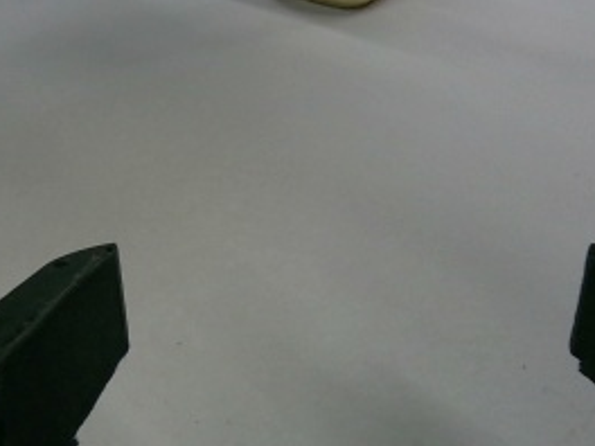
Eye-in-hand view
(1) From where the camera stands, is pixel x=456, y=348 or pixel x=201, y=203 closer? Tell me briefly.
Solution: pixel x=456, y=348
(2) Need depth of pixel x=447, y=134 from the camera. Round it. Tell me briefly.
Solution: Approximately 21cm.
(3) How far apart are pixel x=201, y=203 and pixel x=456, y=348 in real space, point to point? Round it. Tell me briefly.
Solution: Around 11cm, point to point.
(4) Tell me: pixel x=323, y=359 or pixel x=61, y=77, which is nearer the camera? Tell me briefly.
Solution: The nearer one is pixel x=323, y=359.
